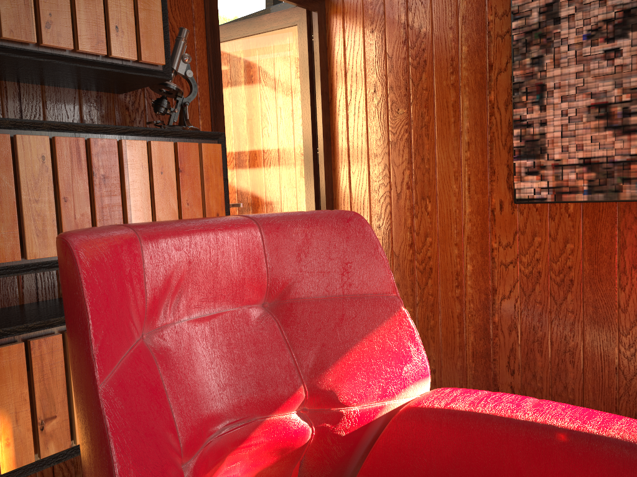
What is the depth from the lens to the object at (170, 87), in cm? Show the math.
Edges: (180, 27), (174, 127)
Physical span across the view ≈ 33.4 cm
Span in the image = √((180 − 174)² + (127 − 27)²) = 100 px
Focal length ≈ 550 px
Depth = focal length × physical span / span in the image = 550 × 33.4 / 100 = 183.7 cm
